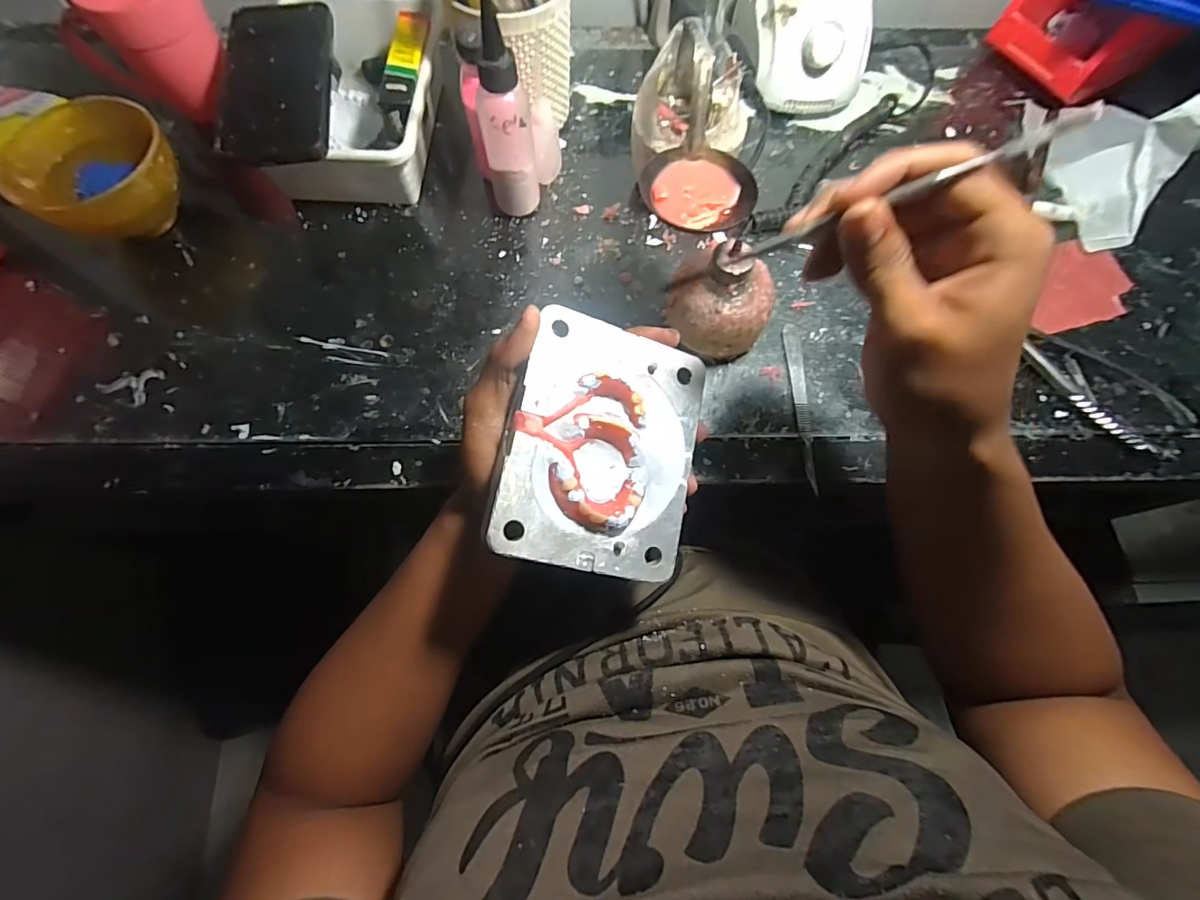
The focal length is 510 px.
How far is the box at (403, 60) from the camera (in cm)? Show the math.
Opposite edges: (414, 10), (393, 110)
True span: about 8.2 cm
Span in the image = sqrt((414 - 393)^2 + (110 - 10)^2) = 102 px
Depth = focal length * true span / span in the image = 510 * 8.2 / 102 = 41.0 cm
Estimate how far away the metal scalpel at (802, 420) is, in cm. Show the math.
Opposite edges: (789, 324), (815, 495)
True span: about 13.0 cm
Span in the image = sqrt((815 - 789)^2 + (495 - 324)^2) = 173 px
Depth = focal length * true span / span in the image = 510 * 13.0 / 173 = 38.3 cm
